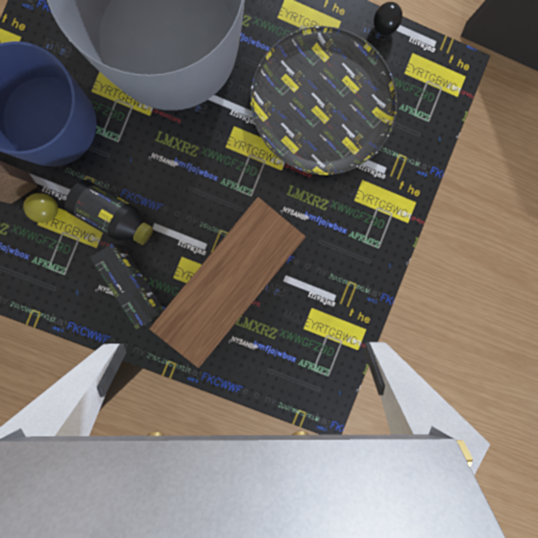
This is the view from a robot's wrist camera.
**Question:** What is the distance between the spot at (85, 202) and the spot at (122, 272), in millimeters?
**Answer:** 109

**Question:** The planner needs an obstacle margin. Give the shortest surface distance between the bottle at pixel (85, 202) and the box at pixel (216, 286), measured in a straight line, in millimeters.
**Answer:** 92

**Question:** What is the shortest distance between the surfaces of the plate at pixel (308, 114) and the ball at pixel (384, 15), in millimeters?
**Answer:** 29

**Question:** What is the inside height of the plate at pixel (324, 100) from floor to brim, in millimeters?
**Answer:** 18

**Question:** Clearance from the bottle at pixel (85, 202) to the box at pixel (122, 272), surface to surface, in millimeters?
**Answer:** 6

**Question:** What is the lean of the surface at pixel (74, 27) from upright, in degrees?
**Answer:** 6

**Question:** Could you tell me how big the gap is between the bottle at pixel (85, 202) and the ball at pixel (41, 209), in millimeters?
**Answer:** 23

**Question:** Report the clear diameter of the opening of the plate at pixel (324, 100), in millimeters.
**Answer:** 223

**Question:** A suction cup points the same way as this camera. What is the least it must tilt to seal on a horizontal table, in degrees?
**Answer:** 3

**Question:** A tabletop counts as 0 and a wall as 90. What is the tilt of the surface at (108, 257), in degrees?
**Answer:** 0

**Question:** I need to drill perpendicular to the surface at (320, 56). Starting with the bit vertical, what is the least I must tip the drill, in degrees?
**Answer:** 0

